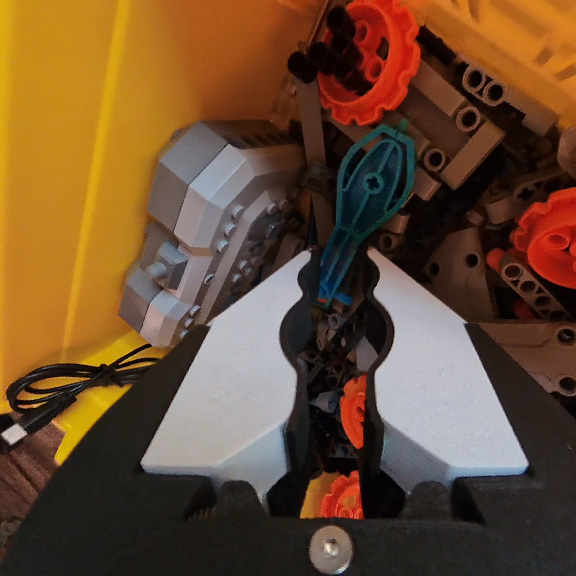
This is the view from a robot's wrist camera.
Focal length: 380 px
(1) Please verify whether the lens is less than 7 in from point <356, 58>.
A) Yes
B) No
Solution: A)
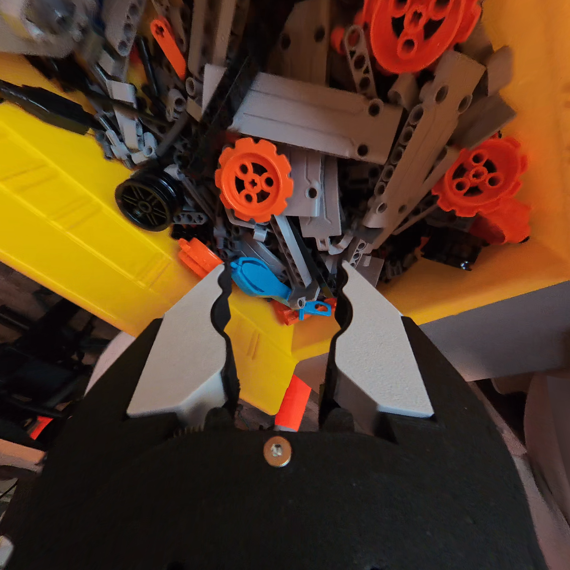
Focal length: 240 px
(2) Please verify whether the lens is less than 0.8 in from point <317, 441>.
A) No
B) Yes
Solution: A)
